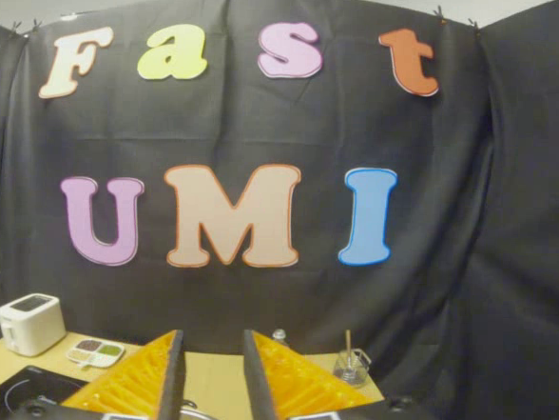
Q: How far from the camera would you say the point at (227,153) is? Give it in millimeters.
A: 885 millimetres.
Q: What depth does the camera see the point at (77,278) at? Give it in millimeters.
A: 810 millimetres.
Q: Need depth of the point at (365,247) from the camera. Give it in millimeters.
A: 916 millimetres.
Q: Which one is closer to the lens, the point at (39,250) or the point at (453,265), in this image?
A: The point at (39,250).
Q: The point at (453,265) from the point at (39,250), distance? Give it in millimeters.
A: 1448 millimetres.
